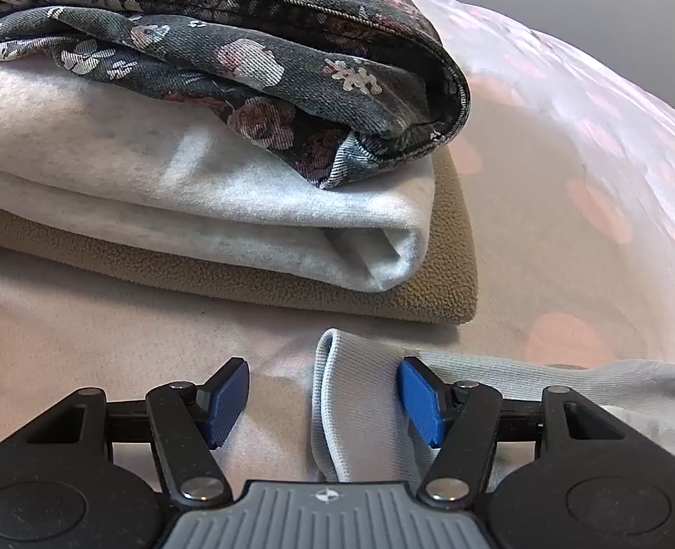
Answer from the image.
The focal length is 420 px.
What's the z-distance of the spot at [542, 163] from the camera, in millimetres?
The spot at [542, 163] sits about 320mm away.

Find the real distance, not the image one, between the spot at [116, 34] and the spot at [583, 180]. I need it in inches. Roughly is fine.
14in or so.

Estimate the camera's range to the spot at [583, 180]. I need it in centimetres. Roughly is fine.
Roughly 32cm from the viewpoint.

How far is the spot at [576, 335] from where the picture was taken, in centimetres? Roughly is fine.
Roughly 21cm from the viewpoint.

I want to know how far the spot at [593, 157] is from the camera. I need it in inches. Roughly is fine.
Roughly 14in.

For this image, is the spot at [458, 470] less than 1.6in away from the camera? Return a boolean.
false

